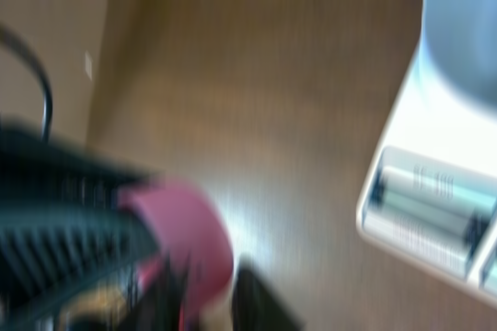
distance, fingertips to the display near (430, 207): 174 mm
